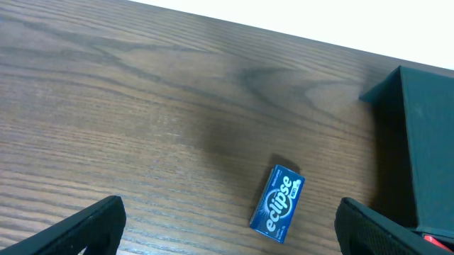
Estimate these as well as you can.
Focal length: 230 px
From the end effector fingertips to the blue mint pack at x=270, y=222 it is 17.3 centimeters.
